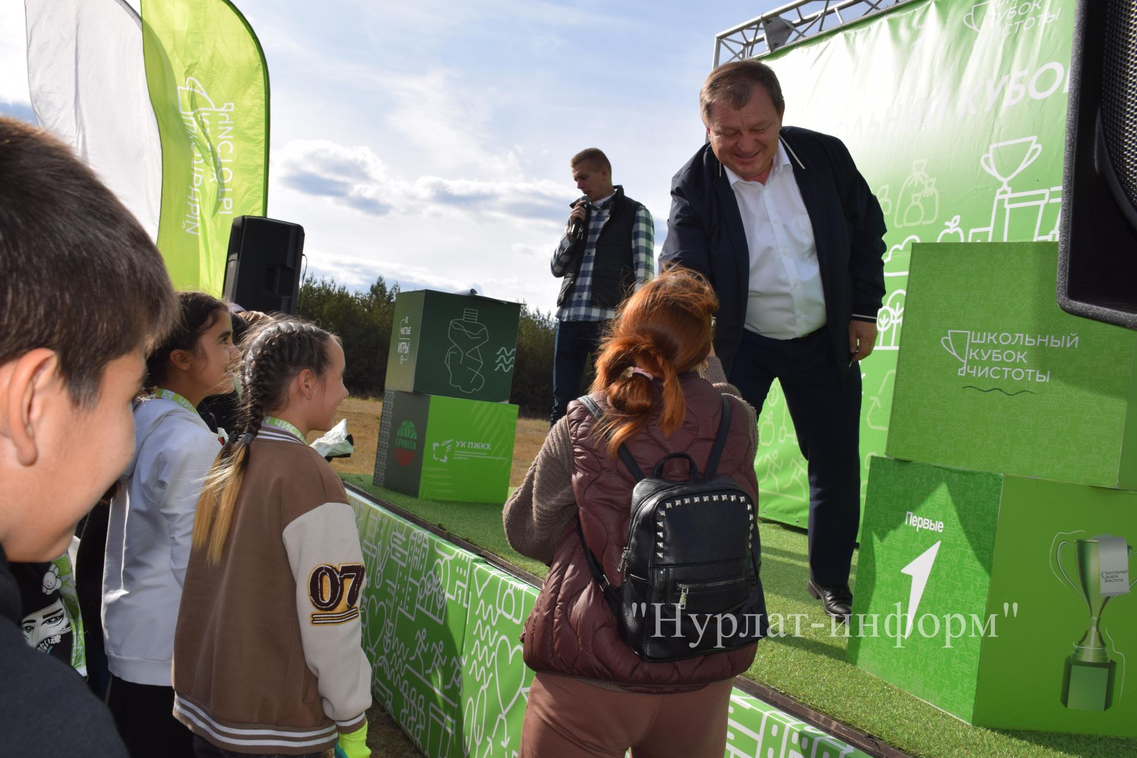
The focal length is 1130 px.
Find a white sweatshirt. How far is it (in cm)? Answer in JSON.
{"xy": [153, 540], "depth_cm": 255.6}
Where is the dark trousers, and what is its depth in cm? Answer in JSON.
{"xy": [814, 436], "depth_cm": 312.5}
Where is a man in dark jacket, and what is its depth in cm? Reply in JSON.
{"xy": [787, 288], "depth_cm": 308.4}
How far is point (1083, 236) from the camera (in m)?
1.580
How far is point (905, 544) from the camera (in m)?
2.520
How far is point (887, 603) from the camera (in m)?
2.527
